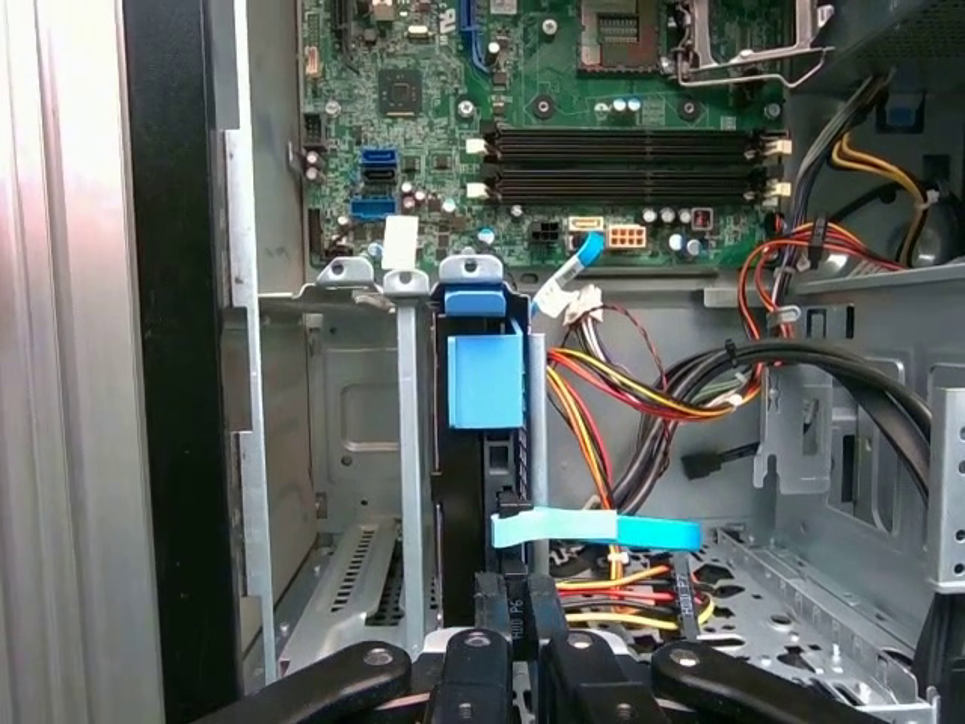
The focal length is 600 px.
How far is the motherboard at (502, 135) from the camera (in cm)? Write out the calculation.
True span ≈ 23.5 cm
Edges: (303, 135), (783, 135)
Span in the image = 783 - 303 = 480 px
Depth = focal length * true span / span in the image = 600 * 23.5 / 480 = 29.4 cm
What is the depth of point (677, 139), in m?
0.297
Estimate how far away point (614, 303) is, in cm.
31.8
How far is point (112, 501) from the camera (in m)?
0.319
